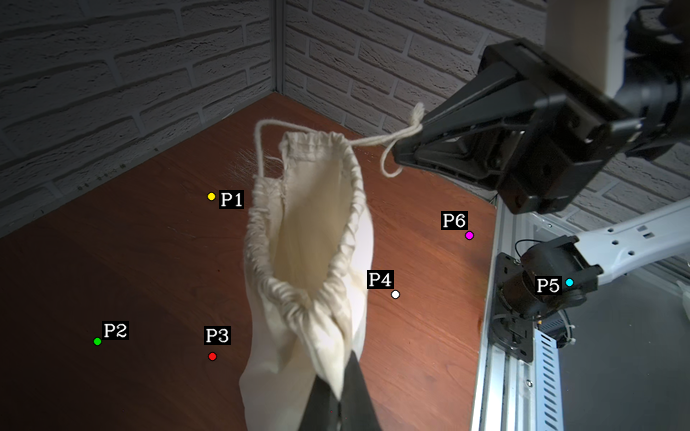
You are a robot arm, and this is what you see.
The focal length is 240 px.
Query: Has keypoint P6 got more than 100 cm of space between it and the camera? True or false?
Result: false
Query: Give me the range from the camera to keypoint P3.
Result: I'd say 32.1 cm.
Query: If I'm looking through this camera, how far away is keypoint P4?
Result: Looks like 42.2 cm.
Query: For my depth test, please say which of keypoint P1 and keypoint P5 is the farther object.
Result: The farther one is keypoint P1.
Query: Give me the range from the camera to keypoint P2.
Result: I'd estimate 30.7 cm.
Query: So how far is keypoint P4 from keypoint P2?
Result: Roughly 42.1 cm in a straight line.
